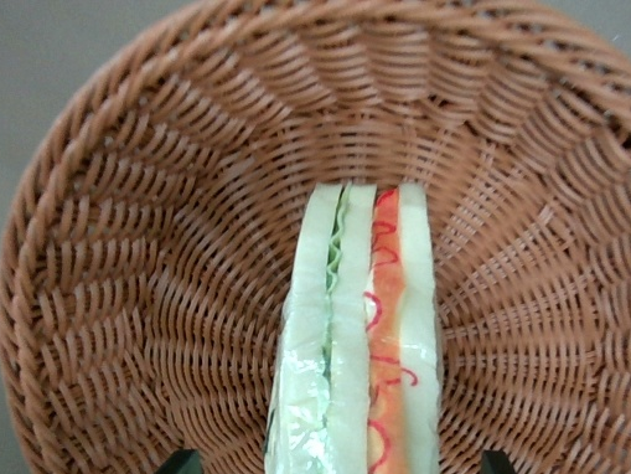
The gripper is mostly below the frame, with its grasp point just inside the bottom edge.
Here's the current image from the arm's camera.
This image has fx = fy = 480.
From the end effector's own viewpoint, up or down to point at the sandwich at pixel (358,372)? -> up
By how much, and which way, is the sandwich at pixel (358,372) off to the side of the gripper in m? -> 0.005 right
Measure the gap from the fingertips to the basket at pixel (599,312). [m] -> 0.133
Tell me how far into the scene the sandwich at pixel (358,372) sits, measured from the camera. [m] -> 0.149
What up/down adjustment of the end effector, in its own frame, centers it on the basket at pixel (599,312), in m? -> 0.039 up
